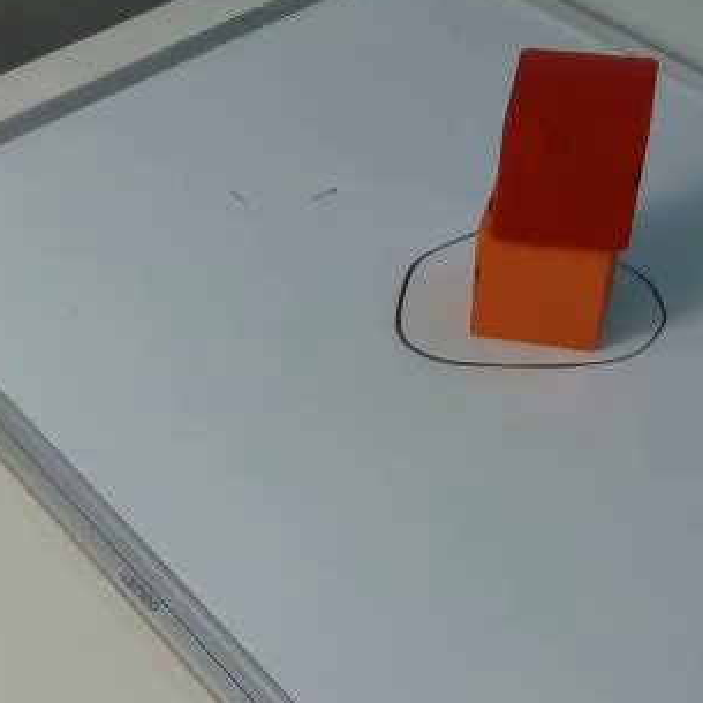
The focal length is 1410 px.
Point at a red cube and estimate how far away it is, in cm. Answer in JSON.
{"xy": [572, 146], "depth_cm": 49.9}
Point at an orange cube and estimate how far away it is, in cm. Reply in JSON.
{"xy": [542, 289], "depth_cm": 53.9}
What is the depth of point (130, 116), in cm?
70.2
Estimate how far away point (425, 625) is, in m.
0.481
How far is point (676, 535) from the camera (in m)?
0.498
